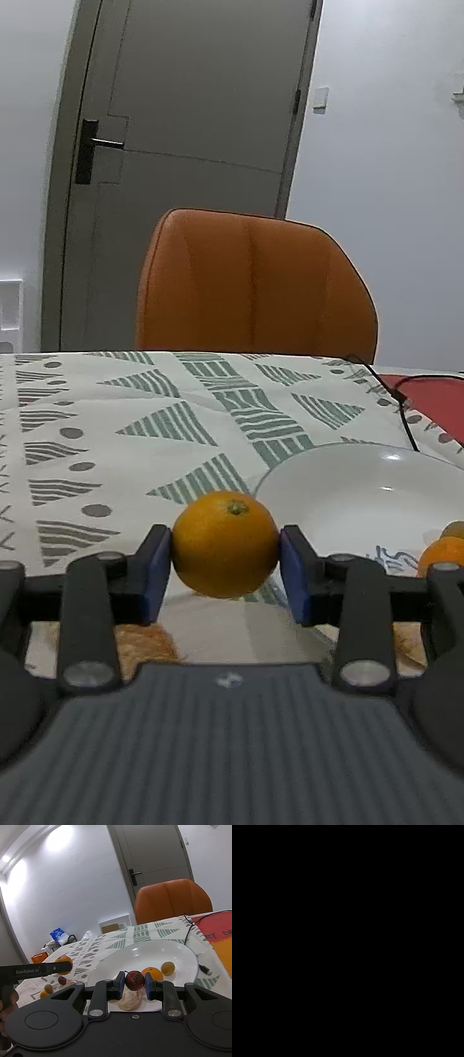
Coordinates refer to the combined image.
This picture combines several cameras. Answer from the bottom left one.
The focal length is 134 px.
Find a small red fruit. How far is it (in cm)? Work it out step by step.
Location: (134, 980)
Edges: (134, 970), (134, 991)
Size in the image = 991 - 970 = 21 px
Physical size ≈ 1.9 cm
Depth = focal length * physical size / size in the image = 134 * 1.9 / 21 = 12.1 cm
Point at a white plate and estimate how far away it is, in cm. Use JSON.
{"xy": [150, 955], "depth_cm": 30.1}
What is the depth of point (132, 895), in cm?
164.4
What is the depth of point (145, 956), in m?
0.30
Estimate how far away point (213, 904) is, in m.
1.17
